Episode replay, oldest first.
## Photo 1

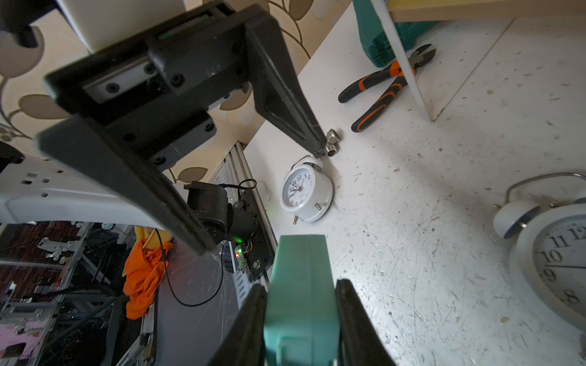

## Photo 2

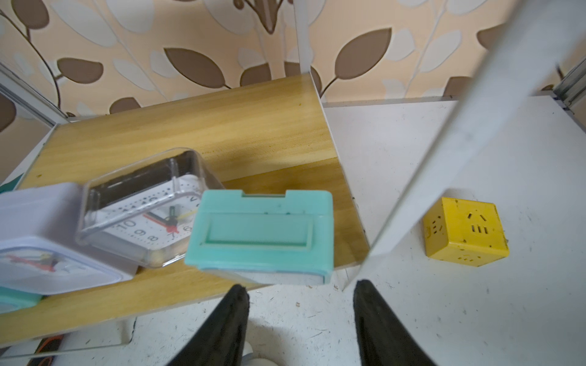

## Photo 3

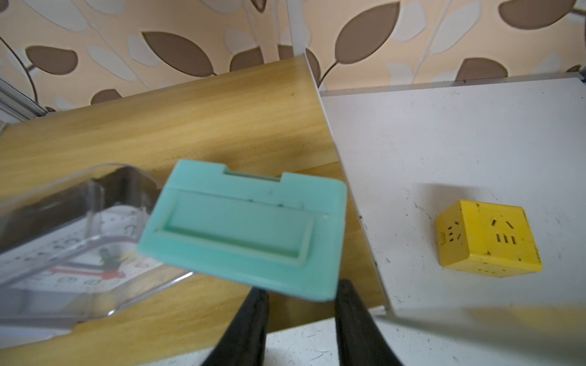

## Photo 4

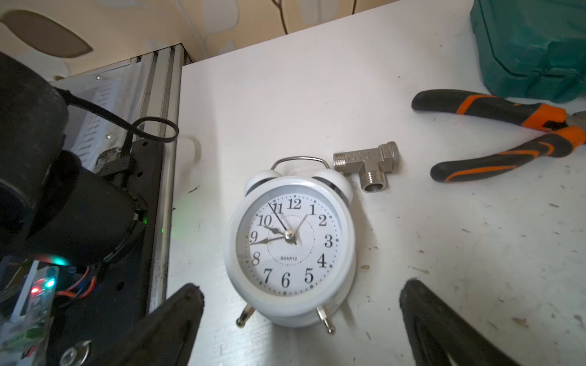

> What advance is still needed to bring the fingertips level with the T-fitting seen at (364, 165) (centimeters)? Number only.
10.0
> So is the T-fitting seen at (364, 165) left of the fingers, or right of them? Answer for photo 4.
right
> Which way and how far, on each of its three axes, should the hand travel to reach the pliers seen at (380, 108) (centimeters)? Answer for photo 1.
12.2 right; 3.8 up; 26.2 forward
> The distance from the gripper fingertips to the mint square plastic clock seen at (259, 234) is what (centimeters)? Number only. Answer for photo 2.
3.5
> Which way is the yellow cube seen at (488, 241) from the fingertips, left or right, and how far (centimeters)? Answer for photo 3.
18.3 right
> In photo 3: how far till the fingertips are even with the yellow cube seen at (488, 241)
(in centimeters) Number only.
9.1
